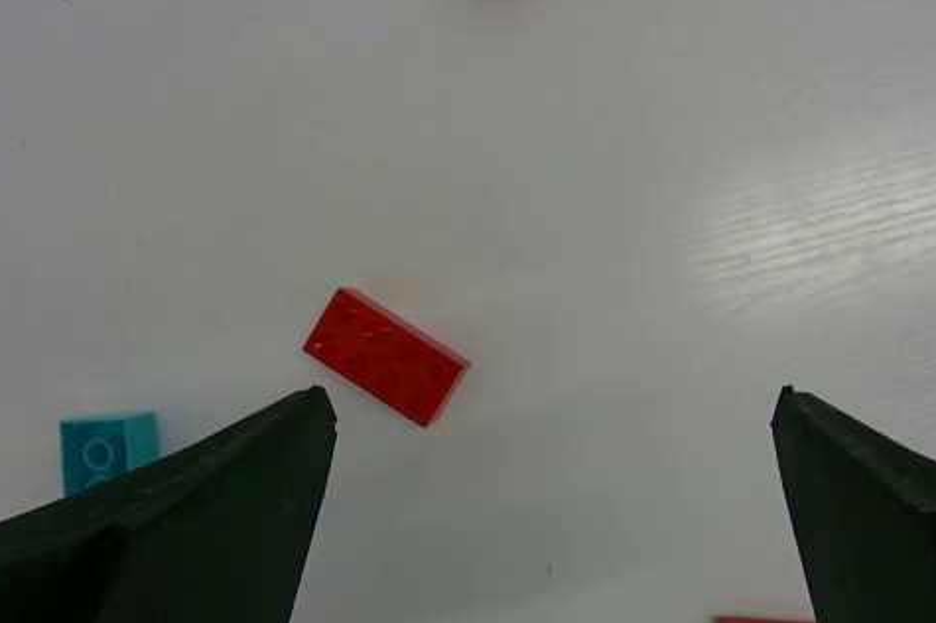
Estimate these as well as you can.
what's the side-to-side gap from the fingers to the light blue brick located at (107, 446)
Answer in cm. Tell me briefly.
Just about 20 cm left.

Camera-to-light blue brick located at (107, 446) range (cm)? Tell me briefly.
Maybe 33 cm.

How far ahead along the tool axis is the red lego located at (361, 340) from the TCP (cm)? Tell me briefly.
Close to 12 cm.

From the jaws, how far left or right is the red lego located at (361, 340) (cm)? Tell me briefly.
9 cm left, approximately.

